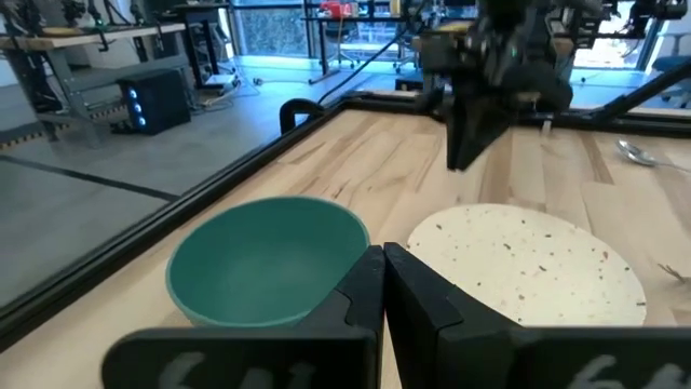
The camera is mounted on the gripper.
required lateral move for the teal bowl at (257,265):
left
required lateral move for the speckled white plate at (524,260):
right
forward distance from the gripper tips along the tool axis to the teal bowl:
0.180m
